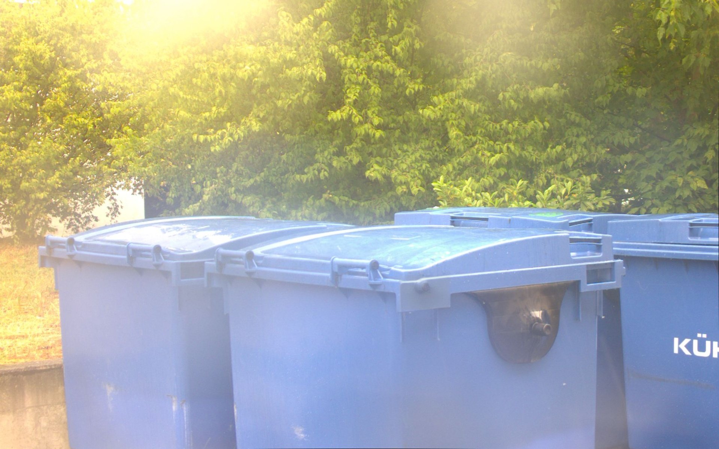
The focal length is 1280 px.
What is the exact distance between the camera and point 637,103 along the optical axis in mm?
10526

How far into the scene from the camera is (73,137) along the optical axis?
1459cm

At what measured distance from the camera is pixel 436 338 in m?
4.01

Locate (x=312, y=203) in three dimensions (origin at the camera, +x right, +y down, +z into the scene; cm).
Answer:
(-37, -14, 1075)

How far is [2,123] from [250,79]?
610 centimetres

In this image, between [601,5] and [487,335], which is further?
[601,5]

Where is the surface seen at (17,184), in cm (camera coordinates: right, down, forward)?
(-375, -39, 1417)

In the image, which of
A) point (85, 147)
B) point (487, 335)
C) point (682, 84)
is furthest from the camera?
point (85, 147)

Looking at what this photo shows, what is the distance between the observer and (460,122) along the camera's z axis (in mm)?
9250

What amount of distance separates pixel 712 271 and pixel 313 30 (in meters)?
4.77

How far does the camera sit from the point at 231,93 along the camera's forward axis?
386 inches

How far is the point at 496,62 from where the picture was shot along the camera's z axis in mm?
9611

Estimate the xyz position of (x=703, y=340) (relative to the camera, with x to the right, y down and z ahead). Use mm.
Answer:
(1419, 492, 5253)

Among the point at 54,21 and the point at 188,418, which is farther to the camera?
the point at 54,21

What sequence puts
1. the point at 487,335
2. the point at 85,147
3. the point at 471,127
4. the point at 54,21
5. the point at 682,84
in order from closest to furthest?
the point at 487,335, the point at 471,127, the point at 682,84, the point at 54,21, the point at 85,147

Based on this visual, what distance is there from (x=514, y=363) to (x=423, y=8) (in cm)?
638

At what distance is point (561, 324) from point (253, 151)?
6973 millimetres

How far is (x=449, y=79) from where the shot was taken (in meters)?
10.4

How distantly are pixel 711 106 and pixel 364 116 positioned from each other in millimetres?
2667

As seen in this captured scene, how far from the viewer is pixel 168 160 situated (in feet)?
40.6

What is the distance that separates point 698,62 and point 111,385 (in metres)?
5.55

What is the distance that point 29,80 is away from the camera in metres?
14.4
